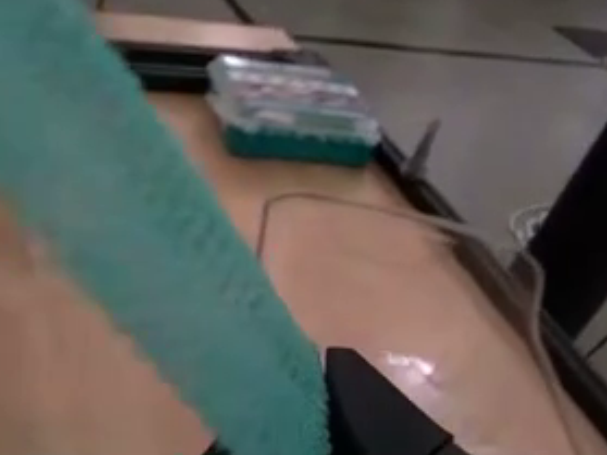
estimated depth of pixel (327, 271): 55 cm.
pixel (427, 116)-pixel (246, 123) closer to camera: Pixel (246, 123).
distance from camera to pixel (460, 390): 49 cm.
pixel (268, 162) camera distance: 65 cm.
pixel (342, 11) depth value: 379 cm.
lens-to-pixel (475, 83) distance: 350 cm.
range pixel (246, 123) to pixel (342, 11): 334 cm.
